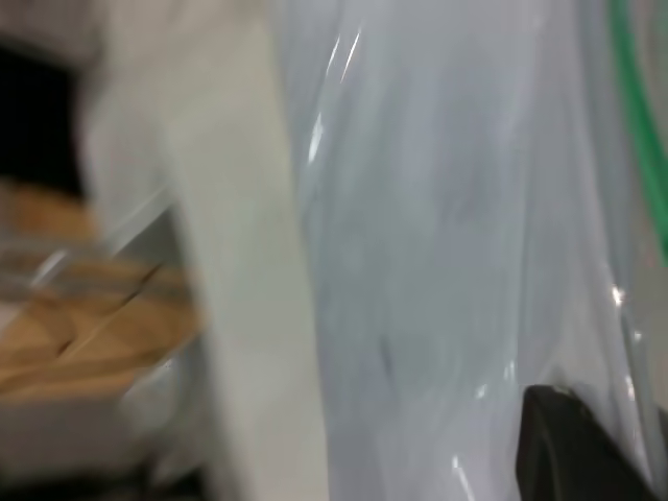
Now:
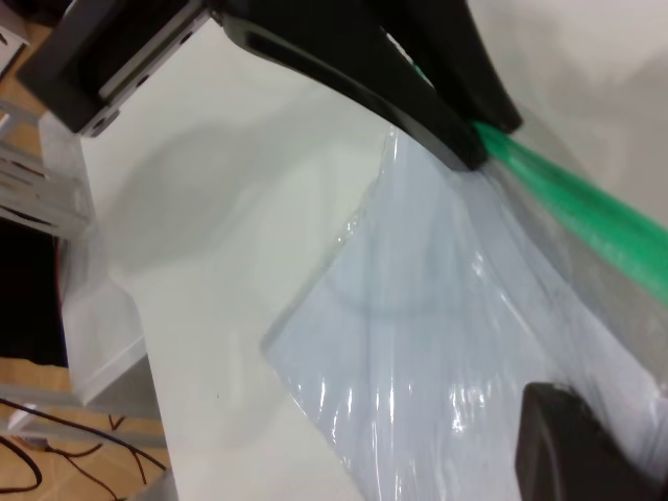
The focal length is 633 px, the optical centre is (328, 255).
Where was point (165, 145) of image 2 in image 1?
out of view
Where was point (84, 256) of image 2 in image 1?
[95, 92]
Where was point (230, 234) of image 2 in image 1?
[271, 48]
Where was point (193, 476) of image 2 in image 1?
[241, 358]
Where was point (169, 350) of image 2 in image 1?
[201, 205]
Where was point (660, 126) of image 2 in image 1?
out of view
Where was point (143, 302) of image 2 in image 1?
[163, 144]
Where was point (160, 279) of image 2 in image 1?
[182, 113]
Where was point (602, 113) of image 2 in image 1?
out of view
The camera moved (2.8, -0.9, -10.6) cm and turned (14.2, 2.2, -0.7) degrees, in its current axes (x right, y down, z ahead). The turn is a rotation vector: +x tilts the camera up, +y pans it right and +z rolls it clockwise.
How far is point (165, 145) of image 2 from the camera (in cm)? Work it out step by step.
Match in image 1: out of view, so can't triangulate
Depth: about 54.3 cm
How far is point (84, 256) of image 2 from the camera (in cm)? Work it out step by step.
Match in image 1: (95, 92)
Lens distortion: small
Without the rotation = (95, 92) rotated by (-14.2, -2.2, 0.7) degrees = (76, 248)
Parallax in x = 76 - 84 = -8 px, too small to triangulate
Depth: about 107.5 cm
